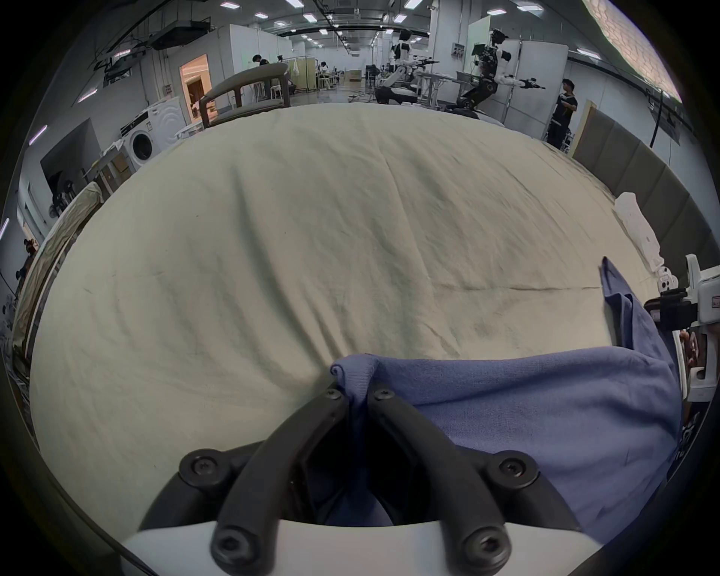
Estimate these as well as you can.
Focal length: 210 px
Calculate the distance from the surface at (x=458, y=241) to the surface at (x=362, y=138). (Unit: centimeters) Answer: 23.7 cm.
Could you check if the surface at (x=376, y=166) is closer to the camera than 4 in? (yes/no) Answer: No.
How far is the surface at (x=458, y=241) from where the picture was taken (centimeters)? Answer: 16.2 cm.
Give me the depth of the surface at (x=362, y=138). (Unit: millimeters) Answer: 276 mm.
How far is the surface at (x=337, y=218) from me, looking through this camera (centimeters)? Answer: 16.5 cm.
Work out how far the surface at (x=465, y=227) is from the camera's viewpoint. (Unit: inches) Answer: 6.6 in.
